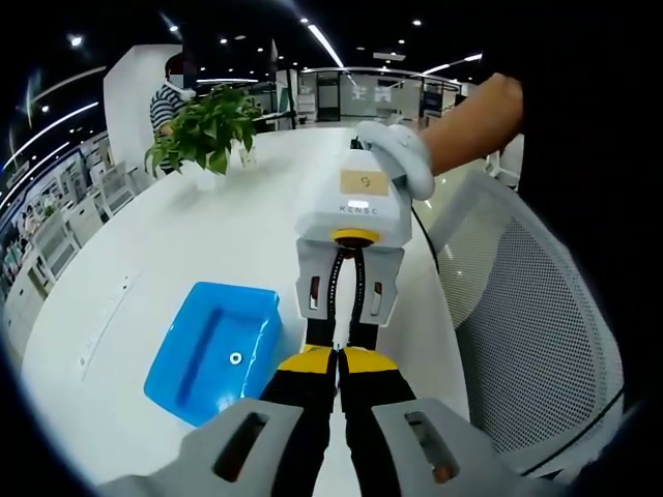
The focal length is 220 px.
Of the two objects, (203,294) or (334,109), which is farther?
(334,109)

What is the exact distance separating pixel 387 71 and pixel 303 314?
670.8 cm

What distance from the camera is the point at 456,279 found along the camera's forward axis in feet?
1.038

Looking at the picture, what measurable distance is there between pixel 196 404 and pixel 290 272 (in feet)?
0.774

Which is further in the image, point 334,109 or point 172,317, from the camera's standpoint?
point 334,109

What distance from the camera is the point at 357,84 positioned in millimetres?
4834

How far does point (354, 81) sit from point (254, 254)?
21.254 ft

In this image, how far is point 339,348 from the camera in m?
0.235

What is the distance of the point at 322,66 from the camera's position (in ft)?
14.863

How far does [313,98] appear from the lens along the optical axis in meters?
5.235

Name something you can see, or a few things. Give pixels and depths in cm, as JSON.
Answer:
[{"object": "container", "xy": [197, 357], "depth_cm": 20.7}]

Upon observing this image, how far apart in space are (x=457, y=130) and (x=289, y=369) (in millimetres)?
276

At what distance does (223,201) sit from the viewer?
54.9cm

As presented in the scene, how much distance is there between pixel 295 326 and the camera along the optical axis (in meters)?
0.258

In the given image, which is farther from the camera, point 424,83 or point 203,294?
point 424,83

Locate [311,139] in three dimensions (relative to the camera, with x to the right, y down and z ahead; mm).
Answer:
(-151, -655, 1180)

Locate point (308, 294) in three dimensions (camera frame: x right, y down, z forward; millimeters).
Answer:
(-22, 35, 169)

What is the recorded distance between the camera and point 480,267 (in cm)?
27.8
